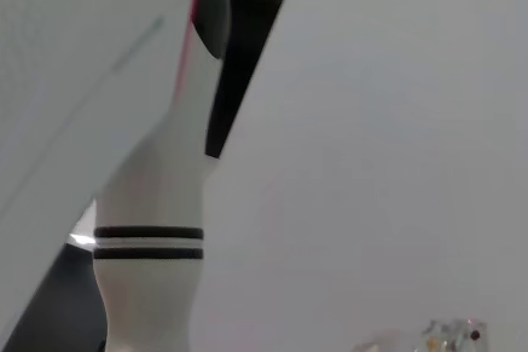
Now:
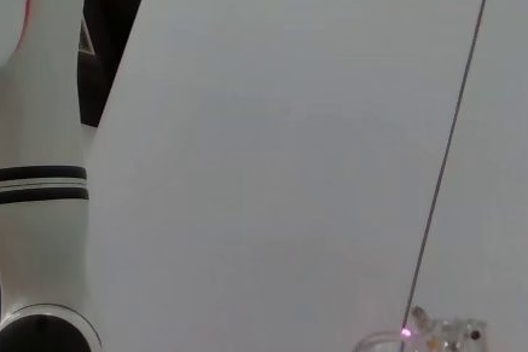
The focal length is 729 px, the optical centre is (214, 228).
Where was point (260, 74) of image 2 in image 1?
[379, 121]
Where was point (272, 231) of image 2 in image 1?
[385, 282]
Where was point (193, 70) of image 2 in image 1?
[311, 116]
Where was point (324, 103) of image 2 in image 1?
[445, 153]
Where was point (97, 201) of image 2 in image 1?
[210, 241]
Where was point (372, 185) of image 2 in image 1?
[494, 240]
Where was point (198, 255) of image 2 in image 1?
[308, 302]
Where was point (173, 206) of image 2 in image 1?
[284, 250]
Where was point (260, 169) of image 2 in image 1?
[375, 218]
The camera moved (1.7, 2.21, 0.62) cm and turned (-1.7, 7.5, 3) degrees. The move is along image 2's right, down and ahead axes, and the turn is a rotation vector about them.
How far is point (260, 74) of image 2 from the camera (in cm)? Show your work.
In image 1: (379, 121)
Lens distortion: small
Corrected for the turn = (379, 121) rotated by (1.7, -7.5, -3) degrees = (275, 95)
Parallax in y = 95 − 74 = 21 px
Pixels from centre = 95 − 228 = -133 px
Depth = (focal length × move down − pixels from centre × move ahead) / parallax = (729 × 2.21 − (-133) × 0.62) / 21 = (1611.09 − (-82.46)) / 21 = 1693.55 / 21 = 80.6 cm
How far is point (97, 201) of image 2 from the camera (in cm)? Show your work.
In image 1: (210, 241)
Lens distortion: small
Corrected for the turn = (210, 241) rotated by (1.7, -7.5, -3) degrees = (114, 222)
Parallax in y = 222 − 201 = 21 px
Pixels from centre = 222 − 228 = -6 px
Depth = (focal length × move down − pixels from centre × move ahead) / parallax = (729 × 2.21 − (-6) × 0.62) / 21 = (1611.09 − (-3.72)) / 21 = 1614.81 / 21 = 76.9 cm
